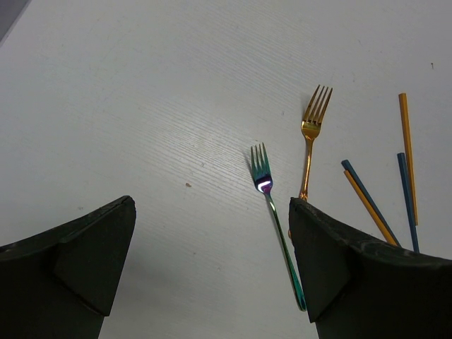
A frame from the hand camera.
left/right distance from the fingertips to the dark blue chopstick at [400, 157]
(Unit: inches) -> 10.0 to the right
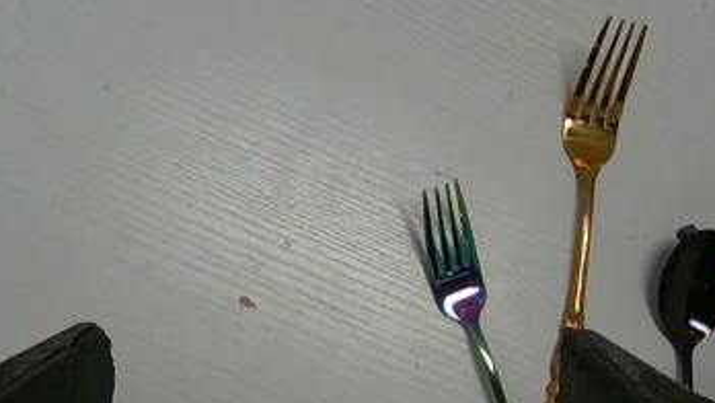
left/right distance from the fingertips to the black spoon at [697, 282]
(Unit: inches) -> 6.1 to the right
